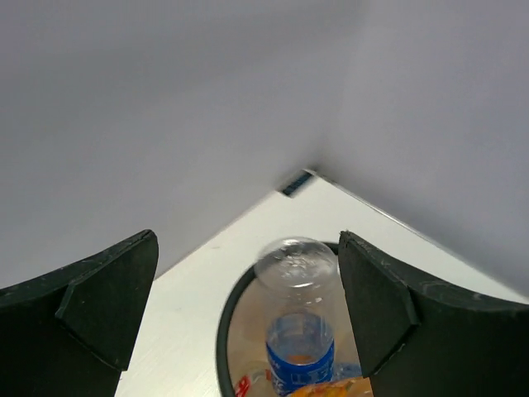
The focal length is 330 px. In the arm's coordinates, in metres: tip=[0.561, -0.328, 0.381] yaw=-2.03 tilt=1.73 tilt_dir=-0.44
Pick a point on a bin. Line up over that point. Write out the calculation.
Bin: at (224, 318)
Where the gripper would land: (232, 358)
Offset right in the image ~ -0.009 m
Offset up in the image ~ 0.025 m
Image right, in the arm's axes = (cos(yaw), sin(yaw)) = (cos(-2.03), sin(-2.03)) = (-0.443, -0.896)
Image up, in the arm's axes = (-sin(yaw), cos(yaw)) = (0.896, -0.443)
Move = offset right * image right + offset up * image up = -0.009 * (-0.443, -0.896) + 0.025 * (0.896, -0.443) = (0.026, -0.003) m
New position = tip + move = (0.561, -0.328) + (0.026, -0.003) = (0.587, -0.331) m
Length of the move = sqrt(0.026**2 + (-0.003)**2) = 0.026 m
Lined up already (within 0.02 m)? 0.026 >= 0.02, so no
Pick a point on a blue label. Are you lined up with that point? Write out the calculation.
Blue label: at (299, 372)
Where the gripper would land: (232, 358)
Offset right in the image ~ 0.059 m
Offset up in the image ~ 0.011 m, ignoring height (the point only appears below the landing spot because of the viewpoint)
Image right, in the arm's axes = (cos(yaw), sin(yaw)) = (cos(-2.03), sin(-2.03)) = (-0.443, -0.896)
Image up, in the arm's axes = (-sin(yaw), cos(yaw)) = (0.896, -0.443)
Move = offset right * image right + offset up * image up = 0.059 * (-0.443, -0.896) + 0.011 * (0.896, -0.443) = (-0.016, -0.058) m
New position = tip + move = (0.561, -0.328) + (-0.016, -0.058) = (0.545, -0.386) m
Length of the move = sqrt((-0.016)**2 + (-0.058)**2) = 0.060 m
Lined up (within 0.02 m)? 0.060 >= 0.02, so no
